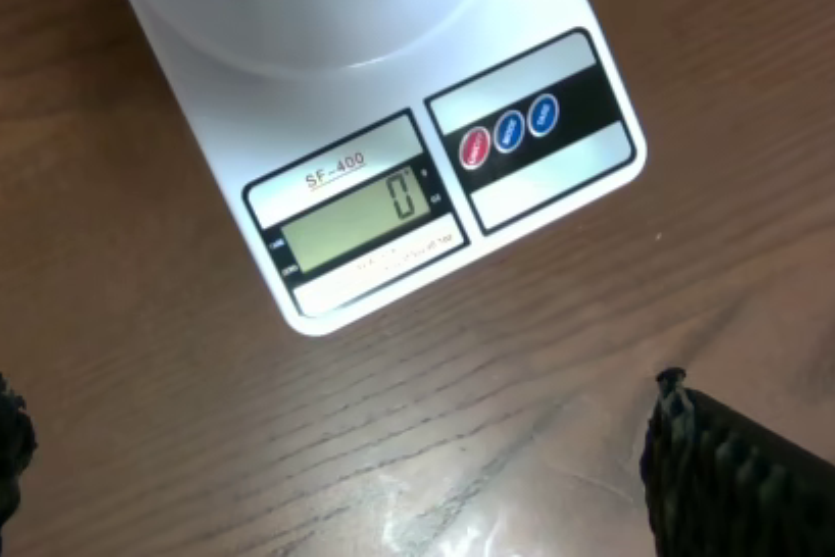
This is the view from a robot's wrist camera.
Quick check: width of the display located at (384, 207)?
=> About 1.8 centimeters, judging by the image.
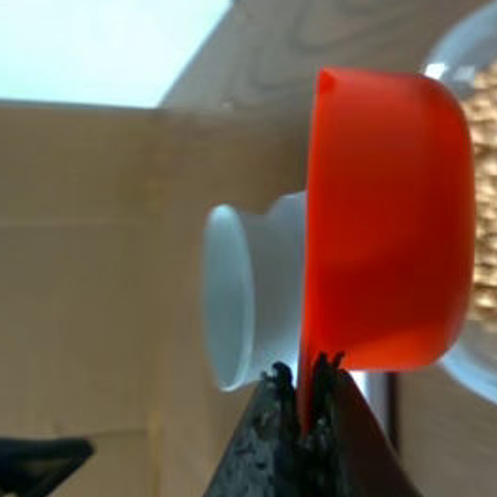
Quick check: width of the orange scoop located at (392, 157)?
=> About 3.0 centimeters, judging by the image.
